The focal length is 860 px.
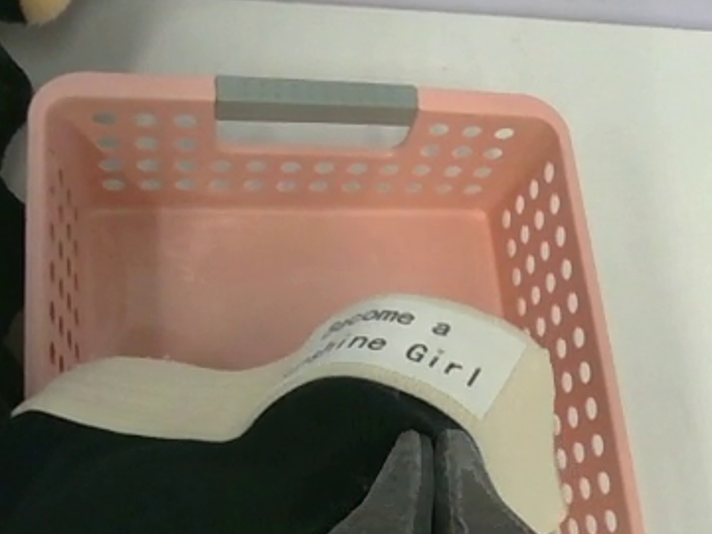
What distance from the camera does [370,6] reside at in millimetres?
471

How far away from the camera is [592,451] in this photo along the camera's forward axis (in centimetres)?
32.0

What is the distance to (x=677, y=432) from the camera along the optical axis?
405 mm

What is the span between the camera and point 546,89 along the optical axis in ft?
1.54

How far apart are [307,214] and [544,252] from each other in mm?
112

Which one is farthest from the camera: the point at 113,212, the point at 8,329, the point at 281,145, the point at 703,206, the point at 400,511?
the point at 703,206

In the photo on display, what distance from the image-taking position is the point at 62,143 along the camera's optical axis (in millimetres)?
335

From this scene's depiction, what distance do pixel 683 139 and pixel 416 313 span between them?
355mm

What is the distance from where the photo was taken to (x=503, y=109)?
1.173 ft

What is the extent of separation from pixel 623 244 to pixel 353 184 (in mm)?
151

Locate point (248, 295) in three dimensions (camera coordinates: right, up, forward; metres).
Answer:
(-0.048, -0.014, 0.396)

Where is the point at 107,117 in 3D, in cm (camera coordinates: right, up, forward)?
(-9.2, 5.5, 33.8)

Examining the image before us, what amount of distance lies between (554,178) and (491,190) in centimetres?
4.6

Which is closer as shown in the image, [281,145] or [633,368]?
[281,145]

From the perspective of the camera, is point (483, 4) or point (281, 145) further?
point (483, 4)

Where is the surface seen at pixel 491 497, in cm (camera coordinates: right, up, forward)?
(1.7, -2.9, 10.5)

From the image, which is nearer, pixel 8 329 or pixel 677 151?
pixel 8 329

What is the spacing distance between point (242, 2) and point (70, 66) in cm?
9.3

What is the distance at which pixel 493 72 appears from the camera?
0.47 meters

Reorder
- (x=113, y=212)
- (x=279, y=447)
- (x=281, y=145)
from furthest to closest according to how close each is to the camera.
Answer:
(x=113, y=212)
(x=281, y=145)
(x=279, y=447)

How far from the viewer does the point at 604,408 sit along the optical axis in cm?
31.6

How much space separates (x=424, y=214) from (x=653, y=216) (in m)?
0.13

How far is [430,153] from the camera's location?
37.5 centimetres
